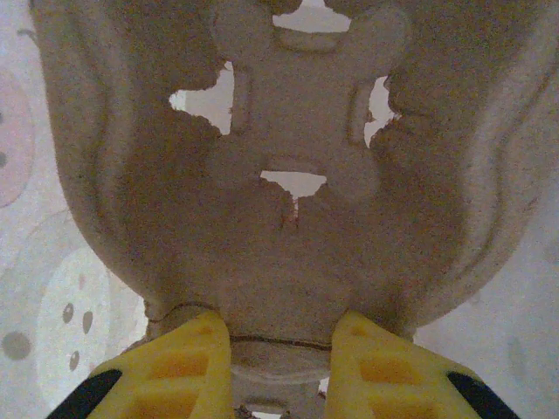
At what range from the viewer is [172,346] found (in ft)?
0.236

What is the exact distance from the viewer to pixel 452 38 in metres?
0.072

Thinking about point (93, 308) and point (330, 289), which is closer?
point (330, 289)

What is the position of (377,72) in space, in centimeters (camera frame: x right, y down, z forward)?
(2.6, -3.5, 8.8)

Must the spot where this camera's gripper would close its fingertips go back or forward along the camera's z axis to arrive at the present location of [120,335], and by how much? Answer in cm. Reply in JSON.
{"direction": "forward", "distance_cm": 17.1}

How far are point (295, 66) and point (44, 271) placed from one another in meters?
0.246

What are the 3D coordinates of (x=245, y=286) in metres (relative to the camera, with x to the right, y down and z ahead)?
(-0.008, 0.020, 0.088)

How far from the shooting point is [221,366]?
6.7 centimetres

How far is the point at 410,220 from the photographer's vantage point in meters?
0.092

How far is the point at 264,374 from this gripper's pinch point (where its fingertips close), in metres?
0.012

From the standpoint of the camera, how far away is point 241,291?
88 mm

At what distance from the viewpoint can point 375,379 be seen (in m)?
0.068

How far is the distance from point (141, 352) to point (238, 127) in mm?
61

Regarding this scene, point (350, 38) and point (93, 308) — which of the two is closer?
point (350, 38)

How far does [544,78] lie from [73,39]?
0.279 feet

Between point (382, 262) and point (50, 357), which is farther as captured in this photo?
point (50, 357)

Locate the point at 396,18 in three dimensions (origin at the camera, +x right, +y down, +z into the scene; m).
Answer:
(0.028, -0.045, 0.079)

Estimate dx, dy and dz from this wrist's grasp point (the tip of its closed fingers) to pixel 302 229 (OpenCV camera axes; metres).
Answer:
(0.006, -0.028, 0.003)

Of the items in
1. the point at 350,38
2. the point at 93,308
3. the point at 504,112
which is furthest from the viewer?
the point at 93,308

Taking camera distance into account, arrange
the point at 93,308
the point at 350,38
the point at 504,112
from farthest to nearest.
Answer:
the point at 93,308, the point at 350,38, the point at 504,112

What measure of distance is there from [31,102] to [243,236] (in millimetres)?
195

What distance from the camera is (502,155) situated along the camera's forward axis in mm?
69

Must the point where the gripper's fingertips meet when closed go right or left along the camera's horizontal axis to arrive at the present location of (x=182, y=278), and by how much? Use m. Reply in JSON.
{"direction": "left", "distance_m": 0.027}

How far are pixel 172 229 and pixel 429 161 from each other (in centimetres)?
6.8

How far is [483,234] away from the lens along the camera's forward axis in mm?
77

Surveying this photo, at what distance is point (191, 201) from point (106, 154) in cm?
2.9

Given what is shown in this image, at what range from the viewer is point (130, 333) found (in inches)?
10.42
